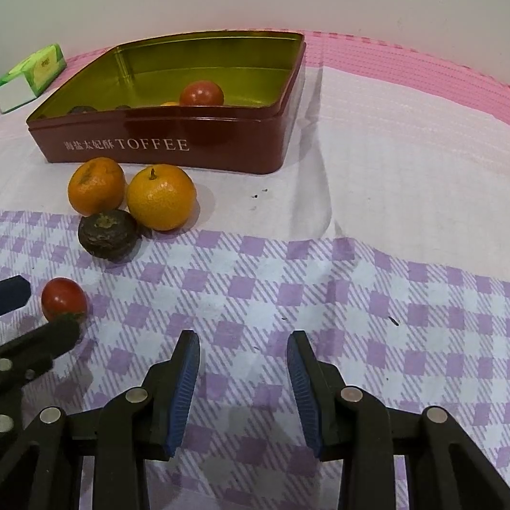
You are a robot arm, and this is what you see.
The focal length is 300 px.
**the green tissue box seen at 27,81 vs the orange seen at 160,195, which is further away
Reply in plain English.**
When the green tissue box seen at 27,81 and the orange seen at 160,195 are compared by camera distance, the farther is the green tissue box.

**Compute the norm of the vector from the green tissue box seen at 27,81 to the red tomato seen at 61,295. Give it in inches. No need to be exact. Reply in plain English.**
The Euclidean distance from the green tissue box seen at 27,81 to the red tomato seen at 61,295 measures 18 inches.

**Could you tell me whether the orange seen at 160,195 would fit into a gap 1 inch wide?**
no

